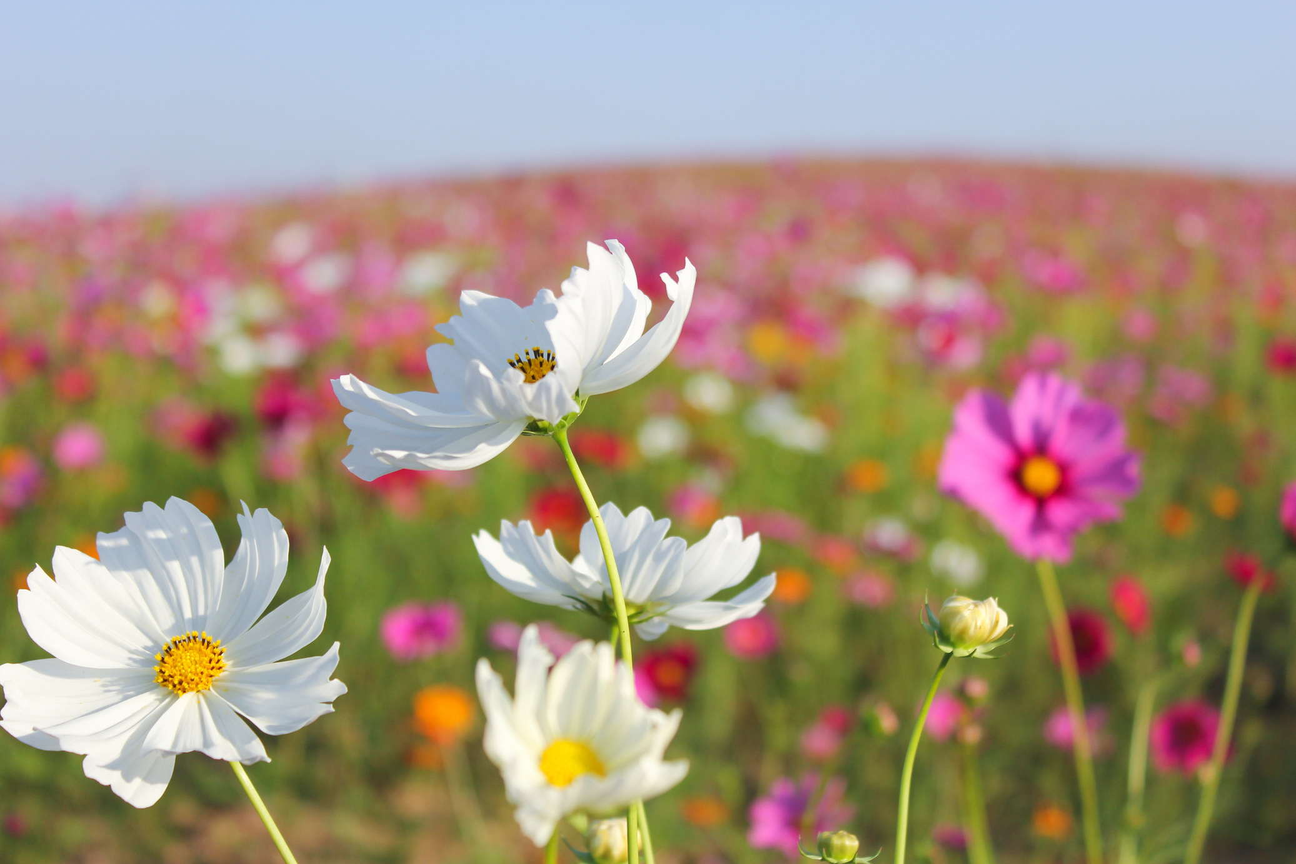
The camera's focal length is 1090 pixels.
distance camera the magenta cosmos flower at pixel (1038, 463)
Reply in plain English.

399 millimeters.

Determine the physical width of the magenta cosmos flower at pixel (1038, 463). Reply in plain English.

Looks like 70 millimeters.

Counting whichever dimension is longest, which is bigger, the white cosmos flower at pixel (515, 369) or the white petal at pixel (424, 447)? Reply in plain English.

That would be the white cosmos flower.

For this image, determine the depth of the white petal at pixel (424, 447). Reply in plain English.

About 196 millimeters.

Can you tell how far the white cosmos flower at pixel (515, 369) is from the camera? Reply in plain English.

Approximately 192 millimeters.

